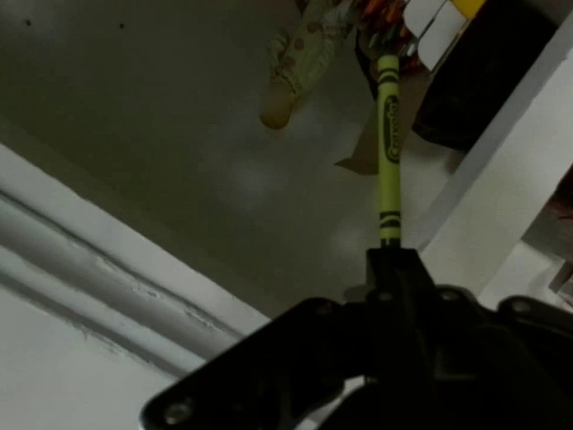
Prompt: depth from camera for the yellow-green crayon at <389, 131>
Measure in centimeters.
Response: 17.3 cm

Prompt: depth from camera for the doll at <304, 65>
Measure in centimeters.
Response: 39.9 cm

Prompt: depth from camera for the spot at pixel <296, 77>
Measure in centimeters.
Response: 40.3 cm

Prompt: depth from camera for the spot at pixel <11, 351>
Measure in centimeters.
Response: 17.9 cm

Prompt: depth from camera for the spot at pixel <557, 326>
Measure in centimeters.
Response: 10.6 cm

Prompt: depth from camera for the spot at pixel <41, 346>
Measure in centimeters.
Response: 18.1 cm

